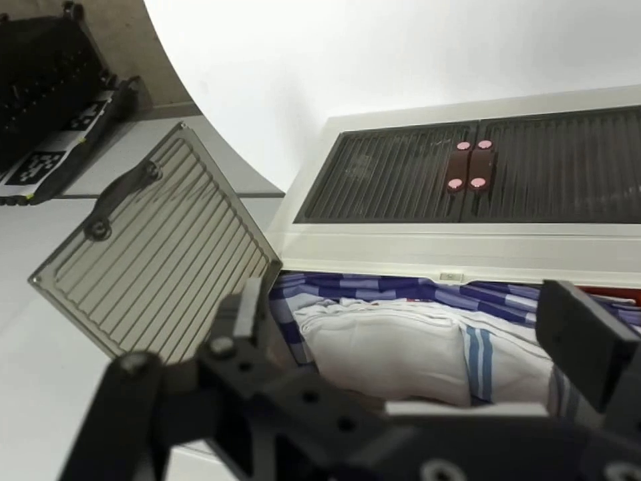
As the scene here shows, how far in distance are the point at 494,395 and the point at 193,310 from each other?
346 millimetres

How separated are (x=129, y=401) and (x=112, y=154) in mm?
1697

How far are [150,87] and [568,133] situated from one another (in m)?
1.643

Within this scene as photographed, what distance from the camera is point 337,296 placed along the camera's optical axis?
1.776 ft

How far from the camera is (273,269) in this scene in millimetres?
544

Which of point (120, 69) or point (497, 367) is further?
point (120, 69)

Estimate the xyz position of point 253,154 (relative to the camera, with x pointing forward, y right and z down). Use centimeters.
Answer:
(86.9, -12.0, -15.3)

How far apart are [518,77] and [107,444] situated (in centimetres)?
65.4

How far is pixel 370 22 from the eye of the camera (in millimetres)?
637

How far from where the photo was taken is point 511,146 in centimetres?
57.2

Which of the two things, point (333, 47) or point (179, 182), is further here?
point (333, 47)

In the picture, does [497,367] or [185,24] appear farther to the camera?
[185,24]

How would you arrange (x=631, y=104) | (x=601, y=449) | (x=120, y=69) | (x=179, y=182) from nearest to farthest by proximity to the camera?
(x=601, y=449), (x=179, y=182), (x=631, y=104), (x=120, y=69)

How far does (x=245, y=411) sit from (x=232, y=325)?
0.103 ft

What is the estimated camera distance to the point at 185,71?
79.6cm

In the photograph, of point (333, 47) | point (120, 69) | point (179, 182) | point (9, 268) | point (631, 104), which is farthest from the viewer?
point (120, 69)

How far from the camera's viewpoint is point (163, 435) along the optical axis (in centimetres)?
10.6

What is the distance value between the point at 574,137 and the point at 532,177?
0.255 ft

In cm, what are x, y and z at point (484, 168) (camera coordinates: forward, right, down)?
(55.1, 18.2, -8.1)

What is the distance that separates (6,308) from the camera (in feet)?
3.747

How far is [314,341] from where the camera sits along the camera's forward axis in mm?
577

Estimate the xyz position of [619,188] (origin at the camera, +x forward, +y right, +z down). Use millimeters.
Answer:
(474, 283, -49)

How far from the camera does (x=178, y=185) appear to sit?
0.451m
